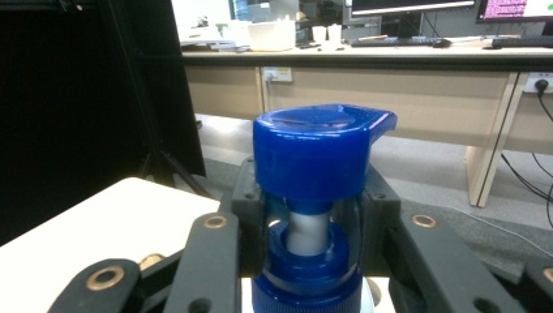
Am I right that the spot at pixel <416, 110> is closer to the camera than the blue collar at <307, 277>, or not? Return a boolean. False
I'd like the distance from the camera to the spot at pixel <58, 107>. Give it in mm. 1162 millimetres
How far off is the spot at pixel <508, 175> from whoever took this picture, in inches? 65 inches
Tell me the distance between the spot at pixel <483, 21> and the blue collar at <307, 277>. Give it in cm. 171 centimetres
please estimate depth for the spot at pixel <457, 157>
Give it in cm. 189 centimetres
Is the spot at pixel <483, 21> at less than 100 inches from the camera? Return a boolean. True
